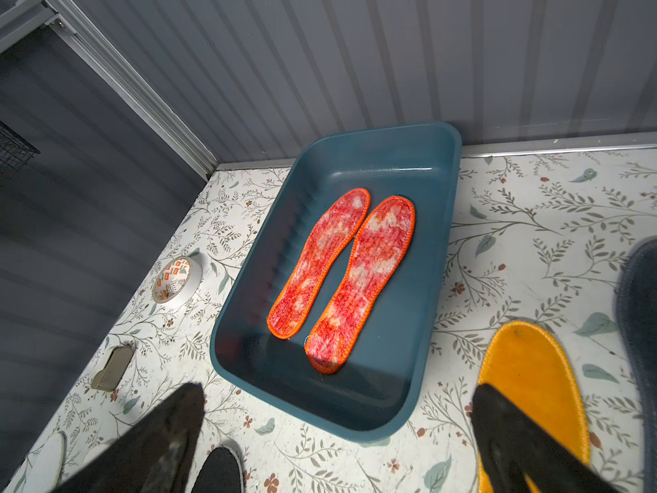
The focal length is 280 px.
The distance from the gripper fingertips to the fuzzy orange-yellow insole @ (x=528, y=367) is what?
About 9.3 in
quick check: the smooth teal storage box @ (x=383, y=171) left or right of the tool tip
Right
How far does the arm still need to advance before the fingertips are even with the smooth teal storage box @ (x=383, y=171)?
About 14.8 in
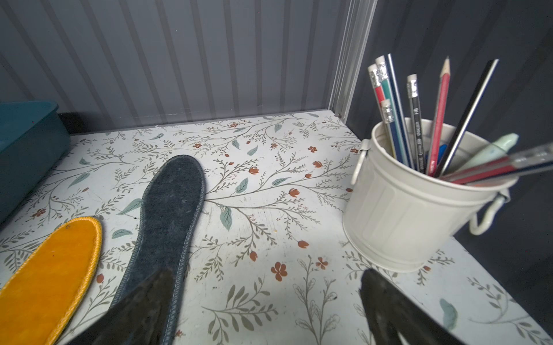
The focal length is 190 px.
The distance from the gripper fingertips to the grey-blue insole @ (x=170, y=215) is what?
About 7.5 in
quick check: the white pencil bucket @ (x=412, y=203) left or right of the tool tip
Right
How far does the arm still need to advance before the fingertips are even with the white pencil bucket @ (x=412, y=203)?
About 2.5 in
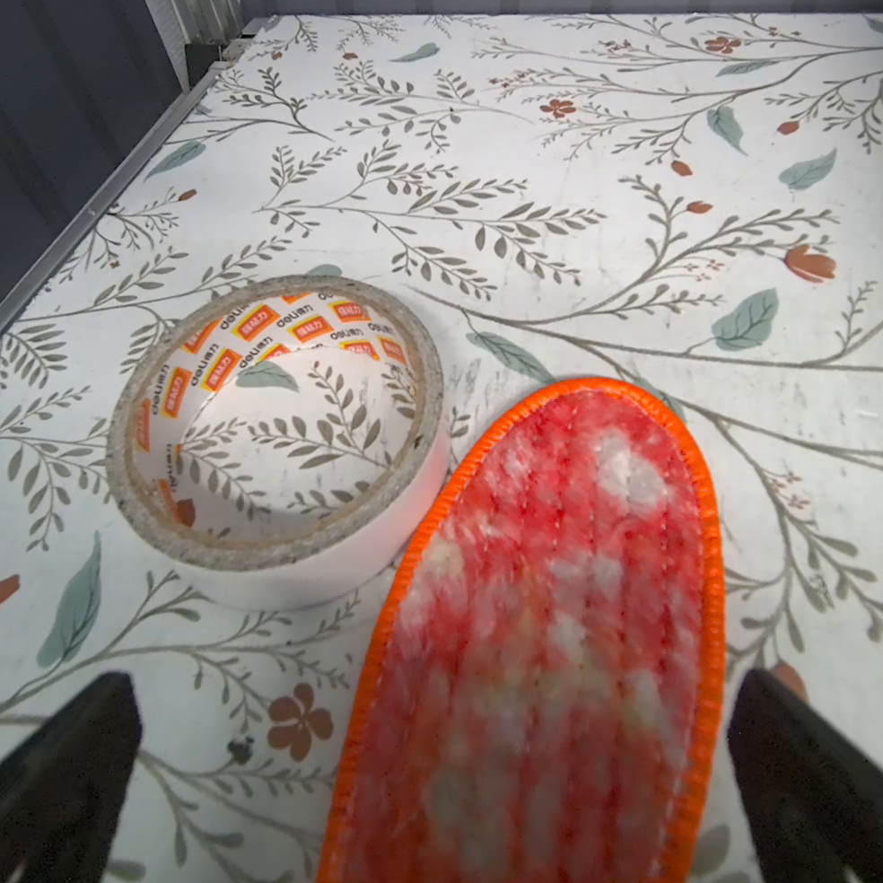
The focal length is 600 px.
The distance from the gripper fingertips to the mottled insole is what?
About 2.1 in
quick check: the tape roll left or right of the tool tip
Left
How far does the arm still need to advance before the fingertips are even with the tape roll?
About 3.7 in
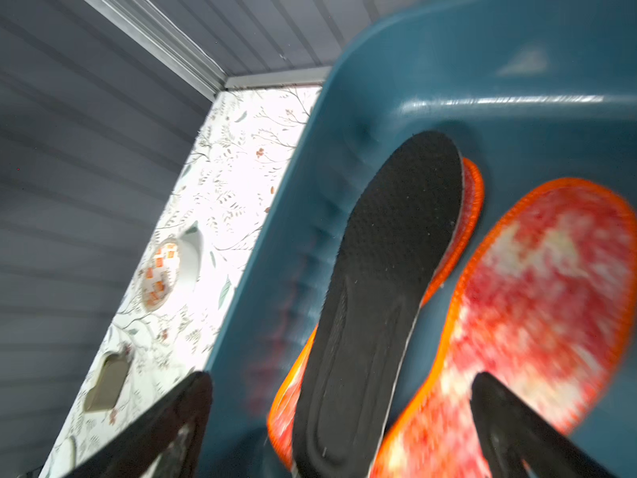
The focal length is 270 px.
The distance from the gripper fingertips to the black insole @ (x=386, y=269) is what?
About 3.8 in
